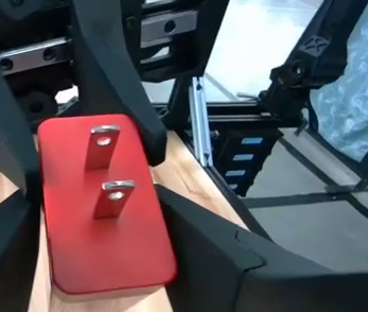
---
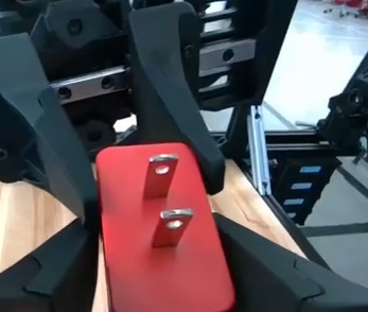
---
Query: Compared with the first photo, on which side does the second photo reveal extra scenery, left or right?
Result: left
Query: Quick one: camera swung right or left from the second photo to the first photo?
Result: right
